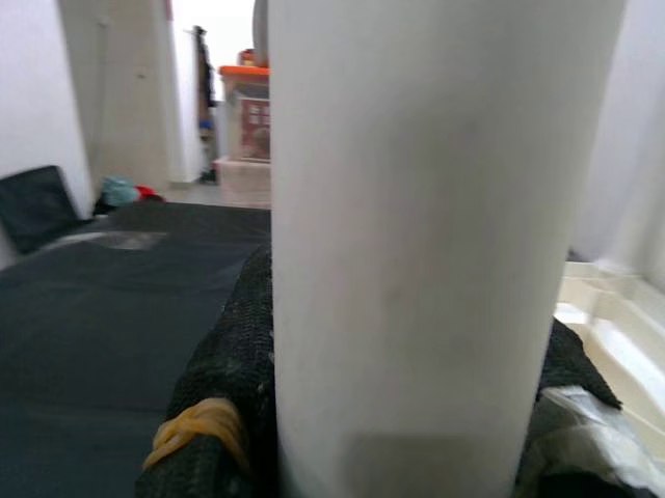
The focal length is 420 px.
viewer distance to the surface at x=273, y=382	6.1 centimeters
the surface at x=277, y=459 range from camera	6.1 centimeters
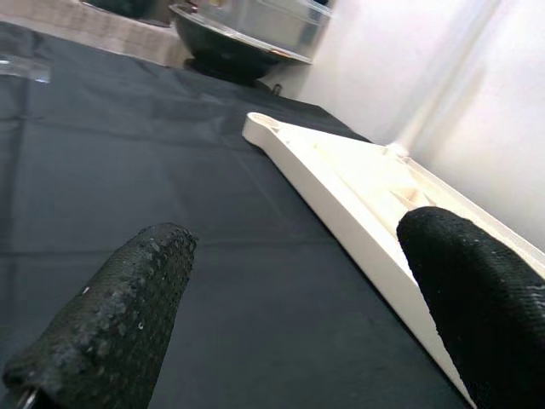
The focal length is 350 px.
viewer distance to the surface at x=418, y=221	9.4 centimeters
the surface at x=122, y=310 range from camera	6.2 centimeters
